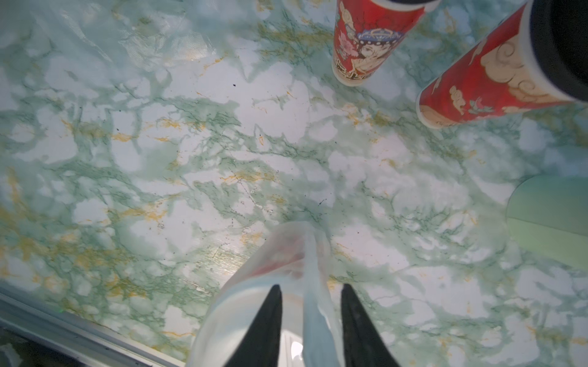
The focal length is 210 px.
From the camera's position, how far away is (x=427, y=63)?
28.9 centimetres

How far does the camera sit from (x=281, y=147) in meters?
0.287

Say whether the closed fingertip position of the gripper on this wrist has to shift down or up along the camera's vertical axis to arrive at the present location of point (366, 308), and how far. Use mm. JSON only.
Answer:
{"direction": "down", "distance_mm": 123}

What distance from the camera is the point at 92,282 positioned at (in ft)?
0.937

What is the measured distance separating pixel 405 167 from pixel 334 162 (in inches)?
3.96

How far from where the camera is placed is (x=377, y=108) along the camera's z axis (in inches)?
11.37

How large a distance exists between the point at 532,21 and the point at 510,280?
0.326 meters

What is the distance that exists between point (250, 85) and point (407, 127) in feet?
0.742

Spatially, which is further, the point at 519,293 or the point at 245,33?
the point at 519,293

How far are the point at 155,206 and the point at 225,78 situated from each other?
19.3 cm

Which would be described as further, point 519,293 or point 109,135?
point 519,293

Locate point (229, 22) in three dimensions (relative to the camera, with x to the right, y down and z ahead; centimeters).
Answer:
(-10.4, -20.2, 28.1)

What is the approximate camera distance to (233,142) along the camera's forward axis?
0.936 feet

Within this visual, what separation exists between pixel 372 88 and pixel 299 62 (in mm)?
107

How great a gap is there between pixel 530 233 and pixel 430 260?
122 millimetres

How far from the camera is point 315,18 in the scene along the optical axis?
0.930 feet

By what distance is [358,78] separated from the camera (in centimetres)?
25.8

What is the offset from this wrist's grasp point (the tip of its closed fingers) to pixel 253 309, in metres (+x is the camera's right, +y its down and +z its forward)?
(-0.031, 0.019, 0.023)

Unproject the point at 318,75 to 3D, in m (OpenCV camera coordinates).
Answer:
(0.018, -0.136, 0.286)

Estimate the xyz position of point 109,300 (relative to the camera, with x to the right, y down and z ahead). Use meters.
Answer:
(-0.275, 0.158, 0.287)

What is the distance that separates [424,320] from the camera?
0.299 m

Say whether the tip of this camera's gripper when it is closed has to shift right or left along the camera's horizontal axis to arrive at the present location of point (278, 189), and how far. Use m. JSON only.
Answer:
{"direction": "left", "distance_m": 0.038}

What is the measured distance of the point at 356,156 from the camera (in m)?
0.290

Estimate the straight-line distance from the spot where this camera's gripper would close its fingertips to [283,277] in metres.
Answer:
0.032
